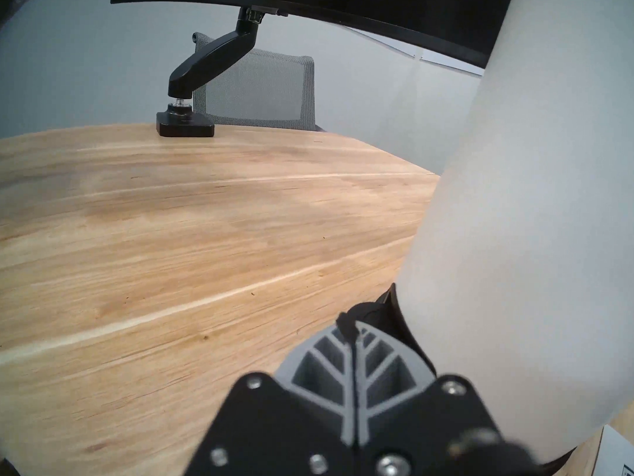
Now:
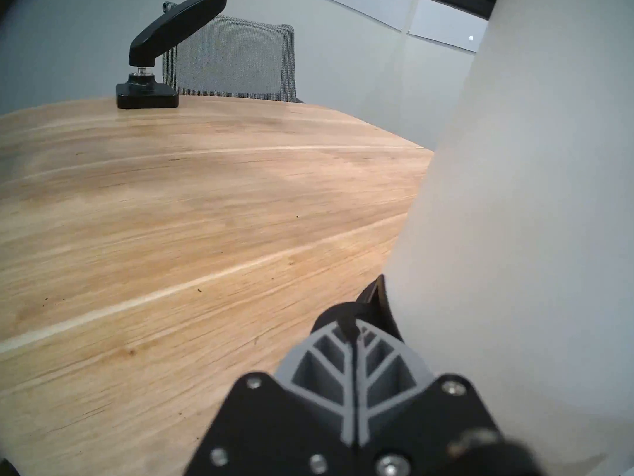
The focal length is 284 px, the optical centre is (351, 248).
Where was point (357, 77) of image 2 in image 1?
[372, 102]
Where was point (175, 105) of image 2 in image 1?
[211, 134]
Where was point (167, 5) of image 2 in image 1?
[197, 36]
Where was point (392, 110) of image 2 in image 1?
[405, 133]
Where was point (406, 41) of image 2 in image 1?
[419, 67]
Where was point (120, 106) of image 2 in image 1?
[161, 133]
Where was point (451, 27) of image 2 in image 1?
hidden
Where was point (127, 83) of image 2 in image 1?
[166, 113]
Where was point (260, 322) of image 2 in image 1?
[301, 319]
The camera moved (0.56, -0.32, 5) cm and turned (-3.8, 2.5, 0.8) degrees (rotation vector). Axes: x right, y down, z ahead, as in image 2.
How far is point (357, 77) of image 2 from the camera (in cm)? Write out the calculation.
Same point in image 1: (372, 102)
Lens distortion: too large to triangulate
Depth ≈ 201.6 cm
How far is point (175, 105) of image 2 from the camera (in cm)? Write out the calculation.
Same point in image 1: (211, 134)
Lens distortion: too large to triangulate
Depth ≈ 43.0 cm
